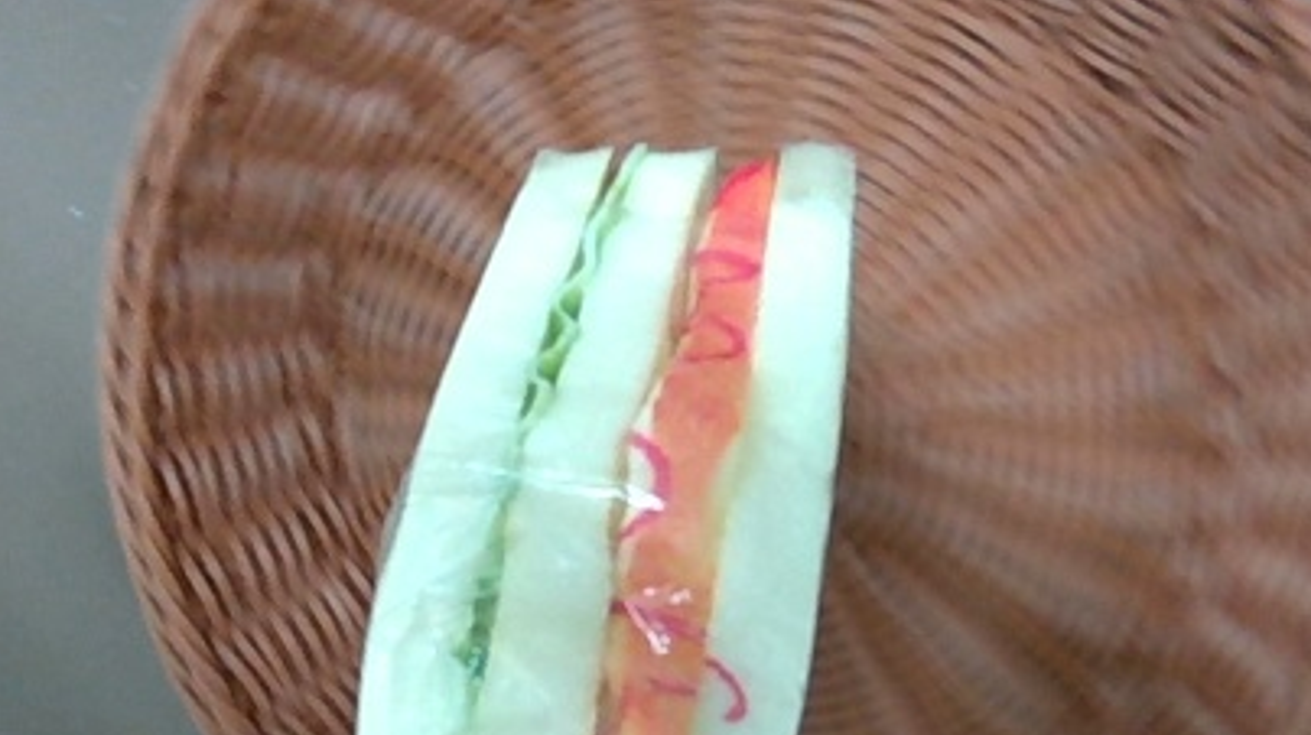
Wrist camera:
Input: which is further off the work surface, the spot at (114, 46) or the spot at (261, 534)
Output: The spot at (261, 534)
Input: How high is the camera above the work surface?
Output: 12.3 in
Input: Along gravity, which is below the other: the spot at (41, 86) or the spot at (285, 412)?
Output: The spot at (41, 86)
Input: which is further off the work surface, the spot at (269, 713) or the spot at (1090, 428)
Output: The spot at (269, 713)
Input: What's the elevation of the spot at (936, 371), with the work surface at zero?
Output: 0.6 in
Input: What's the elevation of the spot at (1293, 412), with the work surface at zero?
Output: 1.3 in
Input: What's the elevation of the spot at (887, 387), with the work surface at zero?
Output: 0.6 in
